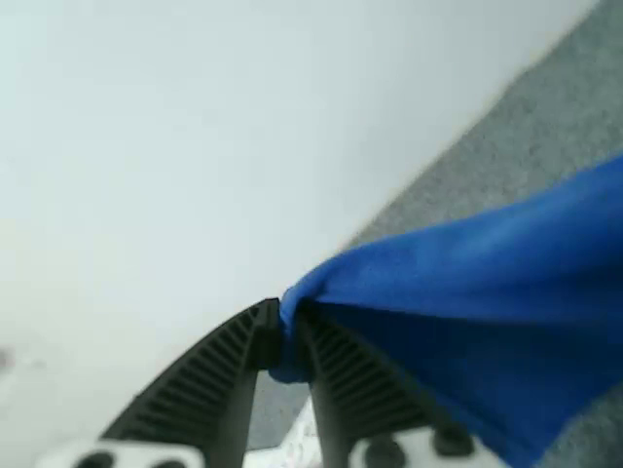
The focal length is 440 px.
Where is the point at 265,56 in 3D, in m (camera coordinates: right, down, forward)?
(-0.049, -0.190, 0.465)

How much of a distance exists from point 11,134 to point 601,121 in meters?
0.600

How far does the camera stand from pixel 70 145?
44.0cm

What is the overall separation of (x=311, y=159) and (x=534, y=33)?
1.081 feet

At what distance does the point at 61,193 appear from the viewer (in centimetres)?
45.6

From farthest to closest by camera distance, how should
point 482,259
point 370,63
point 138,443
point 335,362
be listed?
point 370,63 > point 482,259 > point 335,362 > point 138,443

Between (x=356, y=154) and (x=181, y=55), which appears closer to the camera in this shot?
(x=181, y=55)

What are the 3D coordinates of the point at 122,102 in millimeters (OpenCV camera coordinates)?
(-189, -133, 439)

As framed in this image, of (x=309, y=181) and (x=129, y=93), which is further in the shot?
(x=309, y=181)

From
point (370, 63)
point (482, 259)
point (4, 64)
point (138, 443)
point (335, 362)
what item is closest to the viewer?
point (138, 443)

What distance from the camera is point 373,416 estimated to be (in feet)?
0.279

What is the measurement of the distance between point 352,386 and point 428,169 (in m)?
0.531

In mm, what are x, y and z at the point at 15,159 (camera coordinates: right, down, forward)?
(-288, -75, 428)

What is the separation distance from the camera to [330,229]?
584 mm

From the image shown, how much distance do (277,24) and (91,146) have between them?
0.748ft

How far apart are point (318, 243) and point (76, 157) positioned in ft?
0.980

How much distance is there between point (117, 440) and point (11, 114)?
0.440m

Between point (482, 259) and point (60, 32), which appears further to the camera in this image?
point (60, 32)

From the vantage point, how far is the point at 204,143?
48.1 centimetres

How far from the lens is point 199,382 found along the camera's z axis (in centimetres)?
9.5

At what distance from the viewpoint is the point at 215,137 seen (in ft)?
1.582

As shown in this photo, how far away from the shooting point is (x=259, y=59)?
18.28 inches

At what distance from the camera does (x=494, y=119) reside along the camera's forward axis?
1.862 feet
